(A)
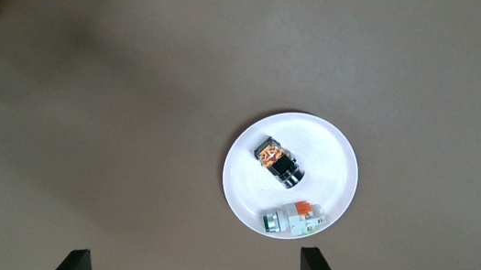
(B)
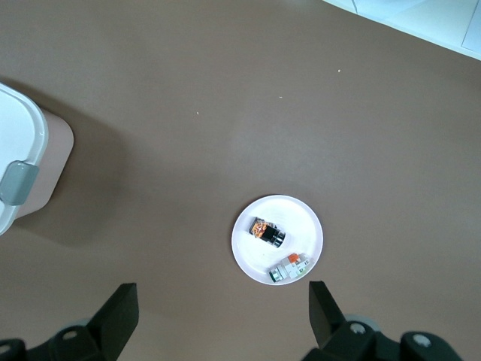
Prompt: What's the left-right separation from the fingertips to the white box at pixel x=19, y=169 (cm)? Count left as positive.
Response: 31.0

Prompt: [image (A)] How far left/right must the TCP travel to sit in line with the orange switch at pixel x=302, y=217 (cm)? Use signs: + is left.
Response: -12.7

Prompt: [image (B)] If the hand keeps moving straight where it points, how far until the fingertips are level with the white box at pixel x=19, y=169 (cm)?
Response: 26.4

